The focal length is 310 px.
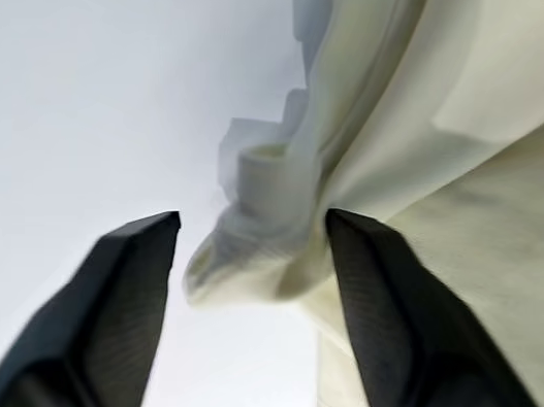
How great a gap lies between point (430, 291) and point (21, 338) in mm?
76

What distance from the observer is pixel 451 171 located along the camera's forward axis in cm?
9.8

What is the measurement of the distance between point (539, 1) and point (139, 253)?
0.454 ft

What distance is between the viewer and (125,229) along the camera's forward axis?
0.08 metres

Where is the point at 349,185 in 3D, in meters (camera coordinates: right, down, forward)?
(0.025, -0.006, 0.099)

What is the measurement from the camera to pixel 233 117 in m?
0.14

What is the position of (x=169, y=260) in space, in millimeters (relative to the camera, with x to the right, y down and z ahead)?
(-29, 16, 89)

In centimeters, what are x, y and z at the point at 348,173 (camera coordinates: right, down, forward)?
(2.4, -1.0, 9.9)

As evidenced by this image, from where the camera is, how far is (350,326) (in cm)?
7.9

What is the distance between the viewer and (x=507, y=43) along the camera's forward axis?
10.1 cm

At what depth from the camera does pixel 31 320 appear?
58mm

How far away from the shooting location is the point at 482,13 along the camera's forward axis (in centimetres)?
10.0

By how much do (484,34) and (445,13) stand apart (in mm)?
14

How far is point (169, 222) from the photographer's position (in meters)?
0.09

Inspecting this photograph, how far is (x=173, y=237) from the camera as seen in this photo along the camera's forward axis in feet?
0.29
